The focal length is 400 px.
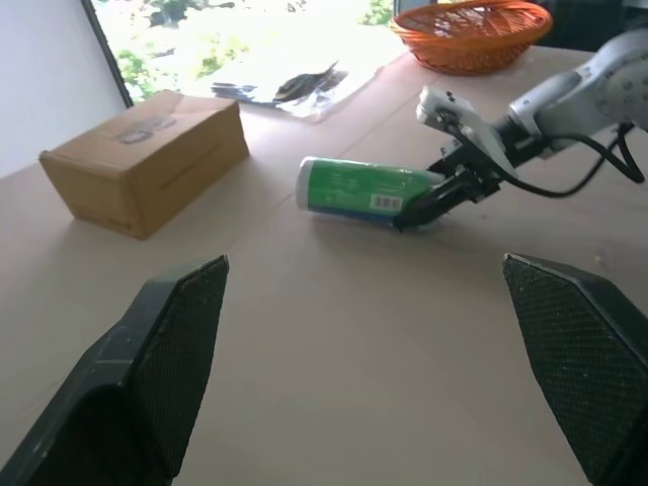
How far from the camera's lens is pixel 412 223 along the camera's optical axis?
372mm

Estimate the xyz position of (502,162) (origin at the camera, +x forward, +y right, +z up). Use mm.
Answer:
(322, 145, 67)

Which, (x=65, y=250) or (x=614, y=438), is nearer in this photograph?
(x=614, y=438)

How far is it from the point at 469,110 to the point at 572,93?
7.6cm

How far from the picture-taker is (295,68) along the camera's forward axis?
2.083 feet

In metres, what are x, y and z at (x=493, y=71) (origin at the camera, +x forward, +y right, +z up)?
(0.661, 0.284, 0.291)

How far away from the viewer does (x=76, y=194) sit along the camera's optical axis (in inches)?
17.08

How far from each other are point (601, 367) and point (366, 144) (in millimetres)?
499

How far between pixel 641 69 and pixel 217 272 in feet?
1.106

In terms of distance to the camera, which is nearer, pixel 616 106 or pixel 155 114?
pixel 616 106

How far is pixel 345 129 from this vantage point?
57.9cm

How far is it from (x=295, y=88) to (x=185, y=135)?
238 millimetres

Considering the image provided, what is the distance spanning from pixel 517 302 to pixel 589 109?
0.289 m

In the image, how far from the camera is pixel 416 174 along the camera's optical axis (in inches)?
14.43

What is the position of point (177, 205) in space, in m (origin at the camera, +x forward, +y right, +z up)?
(0.453, -0.166, 0.045)

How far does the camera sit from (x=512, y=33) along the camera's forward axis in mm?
613

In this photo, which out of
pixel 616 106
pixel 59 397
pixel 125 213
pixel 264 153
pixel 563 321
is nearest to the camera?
pixel 59 397

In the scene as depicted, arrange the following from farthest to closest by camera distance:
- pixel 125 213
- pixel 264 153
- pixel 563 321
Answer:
1. pixel 264 153
2. pixel 125 213
3. pixel 563 321

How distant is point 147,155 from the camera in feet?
1.308

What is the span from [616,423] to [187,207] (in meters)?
0.464

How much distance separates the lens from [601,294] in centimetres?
7.1

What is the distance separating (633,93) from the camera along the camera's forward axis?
0.286m
